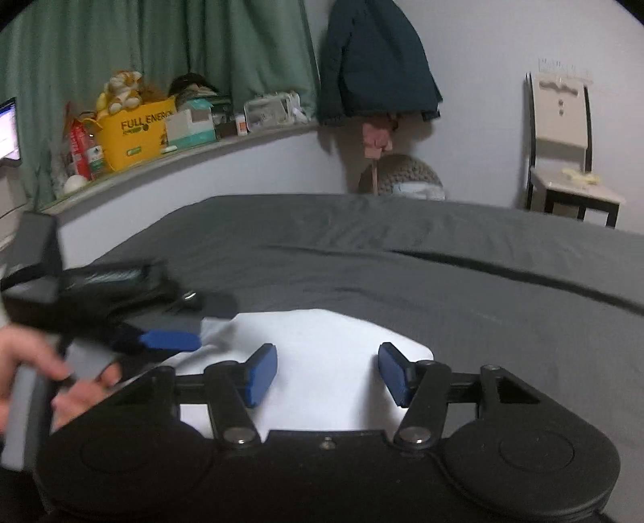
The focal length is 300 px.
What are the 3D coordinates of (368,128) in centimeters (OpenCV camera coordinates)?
(17.2, -65.9, 118.5)

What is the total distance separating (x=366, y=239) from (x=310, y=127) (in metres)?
0.998

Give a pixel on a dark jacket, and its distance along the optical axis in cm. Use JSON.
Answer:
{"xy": [378, 60], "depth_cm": 96.9}

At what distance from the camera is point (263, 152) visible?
0.954 meters

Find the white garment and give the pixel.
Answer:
(322,342)

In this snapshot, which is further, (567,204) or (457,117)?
(457,117)

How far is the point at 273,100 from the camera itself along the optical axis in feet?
3.584

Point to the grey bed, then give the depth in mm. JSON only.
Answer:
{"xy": [403, 250], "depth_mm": 372}

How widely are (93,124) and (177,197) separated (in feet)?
1.731

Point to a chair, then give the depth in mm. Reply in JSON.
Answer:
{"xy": [561, 120], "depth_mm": 962}

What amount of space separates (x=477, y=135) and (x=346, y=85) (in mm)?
722

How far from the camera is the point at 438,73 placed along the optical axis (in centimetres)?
117.9

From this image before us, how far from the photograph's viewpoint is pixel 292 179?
115.1 cm

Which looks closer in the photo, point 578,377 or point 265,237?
point 578,377

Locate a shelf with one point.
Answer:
[181, 153]

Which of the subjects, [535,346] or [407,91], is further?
[407,91]

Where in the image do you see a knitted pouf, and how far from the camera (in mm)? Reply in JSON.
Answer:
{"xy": [403, 173], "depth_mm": 1484}

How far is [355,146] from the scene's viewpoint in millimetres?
1457

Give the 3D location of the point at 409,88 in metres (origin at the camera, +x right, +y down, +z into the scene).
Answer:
(0.333, -0.792, 1.027)

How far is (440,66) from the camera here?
115.4 centimetres

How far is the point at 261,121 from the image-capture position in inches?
44.82

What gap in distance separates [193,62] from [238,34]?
28.6 centimetres

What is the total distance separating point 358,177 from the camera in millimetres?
1564
